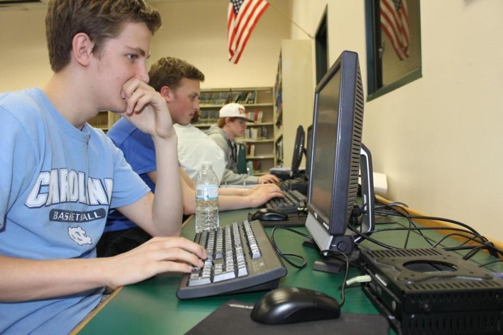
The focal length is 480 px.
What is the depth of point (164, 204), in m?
1.092
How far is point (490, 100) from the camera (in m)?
0.954
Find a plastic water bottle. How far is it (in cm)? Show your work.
Location: (206, 199)
Edge pixels: (206, 229), (207, 161)
Size in pixels = √((207 − 206)² + (229 − 161)²) = 68 px
Real size ≈ 19.5 cm
Distance from the camera = focal length × real size / size in pixels = 480 × 19.5 / 68 = 137.6 cm
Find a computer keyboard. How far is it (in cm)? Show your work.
Location: (233, 262)
Edge pixels: (178, 284), (272, 247)
Size in pixels = √((272 − 178)² + (284 − 247)²) = 101 px
Real size ≈ 15.3 cm
Distance from the camera = focal length × real size / size in pixels = 480 × 15.3 / 101 = 72.7 cm
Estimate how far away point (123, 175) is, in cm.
113.2
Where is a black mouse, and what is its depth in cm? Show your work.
Location: (295, 306)
Edge pixels: (251, 310), (338, 304)
Size in pixels = √((338 − 251)² + (310 − 304)²) = 87 px
Real size ≈ 10.7 cm
Distance from the camera = focal length × real size / size in pixels = 480 × 10.7 / 87 = 59.0 cm
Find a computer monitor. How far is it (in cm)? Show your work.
Location: (339, 157)
Edge pixels: (334, 250), (343, 51)
Size in pixels = √((343 − 334)² + (250 − 51)²) = 199 px
Real size ≈ 31.4 cm
Distance from the camera = focal length × real size / size in pixels = 480 × 31.4 / 199 = 75.7 cm
